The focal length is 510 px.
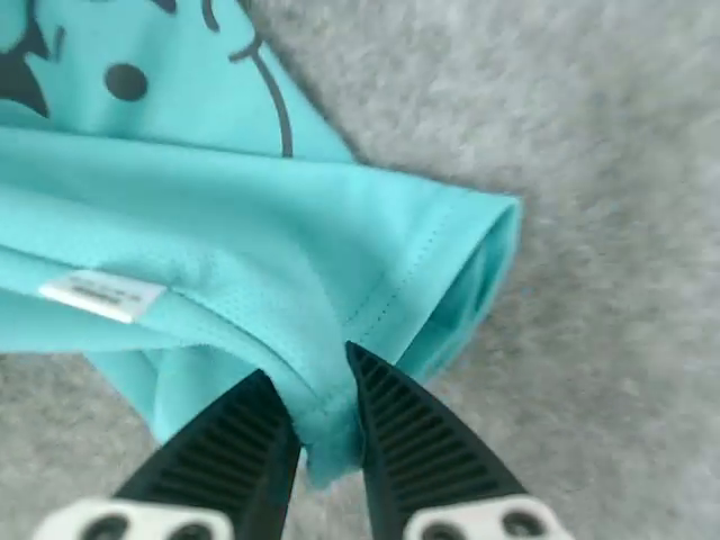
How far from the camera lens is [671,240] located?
17.7 centimetres

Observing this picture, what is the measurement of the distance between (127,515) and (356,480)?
4.75 inches

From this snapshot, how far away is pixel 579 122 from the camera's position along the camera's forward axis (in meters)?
0.162

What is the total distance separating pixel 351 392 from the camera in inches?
4.47

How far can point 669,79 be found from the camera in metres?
0.163

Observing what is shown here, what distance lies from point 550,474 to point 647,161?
11.8 centimetres

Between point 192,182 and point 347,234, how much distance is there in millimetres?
44

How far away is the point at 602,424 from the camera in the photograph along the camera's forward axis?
19.1 centimetres

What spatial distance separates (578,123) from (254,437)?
5.32 inches

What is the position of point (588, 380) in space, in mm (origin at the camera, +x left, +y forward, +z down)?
(-79, 186, 40)

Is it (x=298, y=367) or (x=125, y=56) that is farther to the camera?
(x=125, y=56)

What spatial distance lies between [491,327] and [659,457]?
0.092 meters

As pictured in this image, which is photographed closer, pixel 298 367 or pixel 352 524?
pixel 298 367

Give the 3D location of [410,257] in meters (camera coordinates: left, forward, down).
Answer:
(-0.011, 0.149, -0.004)

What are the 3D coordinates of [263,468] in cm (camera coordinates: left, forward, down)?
(1.9, 8.9, 3.5)

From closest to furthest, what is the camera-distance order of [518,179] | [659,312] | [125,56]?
[125,56], [518,179], [659,312]

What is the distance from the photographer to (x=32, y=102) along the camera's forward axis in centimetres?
13.0

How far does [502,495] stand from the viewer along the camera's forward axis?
8.1 cm

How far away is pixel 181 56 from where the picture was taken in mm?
134

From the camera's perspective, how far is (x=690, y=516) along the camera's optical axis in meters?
0.208

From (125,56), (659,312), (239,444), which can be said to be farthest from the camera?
(659,312)

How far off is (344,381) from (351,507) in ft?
0.299

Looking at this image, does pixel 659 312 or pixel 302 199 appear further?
pixel 659 312
